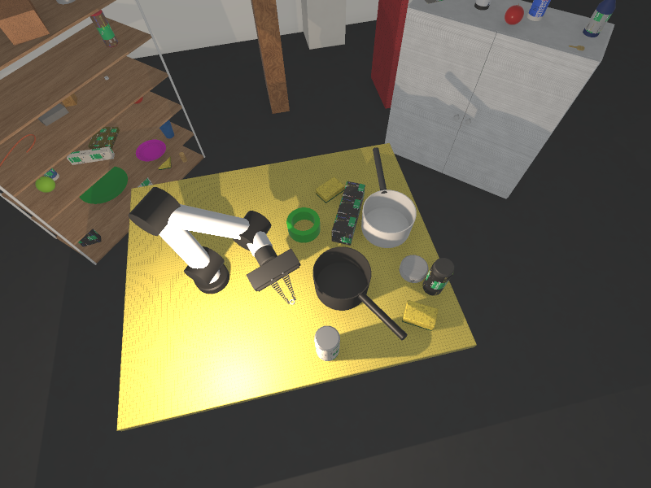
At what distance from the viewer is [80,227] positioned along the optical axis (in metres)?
1.751

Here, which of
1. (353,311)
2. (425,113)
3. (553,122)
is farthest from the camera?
(425,113)

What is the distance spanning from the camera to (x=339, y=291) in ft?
3.657

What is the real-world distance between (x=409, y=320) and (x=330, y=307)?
0.759ft

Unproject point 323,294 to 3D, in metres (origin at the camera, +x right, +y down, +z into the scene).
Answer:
(-0.006, 0.144, 1.024)

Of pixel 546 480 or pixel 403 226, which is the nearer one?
pixel 403 226

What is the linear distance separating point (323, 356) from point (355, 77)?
7.272 feet

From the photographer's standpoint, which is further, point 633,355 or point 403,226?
point 633,355

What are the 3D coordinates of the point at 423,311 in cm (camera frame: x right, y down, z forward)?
(28.3, 19.6, 104.3)

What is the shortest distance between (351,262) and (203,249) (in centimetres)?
45.0

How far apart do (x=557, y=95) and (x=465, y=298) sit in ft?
3.119

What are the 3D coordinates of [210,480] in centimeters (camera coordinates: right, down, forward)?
(-44.2, 90.7, 139.0)

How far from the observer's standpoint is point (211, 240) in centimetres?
122.0

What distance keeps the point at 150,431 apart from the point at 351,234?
1174 millimetres

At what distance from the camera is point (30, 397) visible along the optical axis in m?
1.550

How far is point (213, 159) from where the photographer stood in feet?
7.281

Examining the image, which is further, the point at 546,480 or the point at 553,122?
the point at 553,122

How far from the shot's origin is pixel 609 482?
1365 mm

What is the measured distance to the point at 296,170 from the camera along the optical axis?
1369 mm

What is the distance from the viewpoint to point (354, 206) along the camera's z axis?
47.16 inches

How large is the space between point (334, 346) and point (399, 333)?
0.170 m

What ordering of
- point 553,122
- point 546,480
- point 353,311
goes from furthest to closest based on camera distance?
point 553,122, point 546,480, point 353,311

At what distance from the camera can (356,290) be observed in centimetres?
111.5
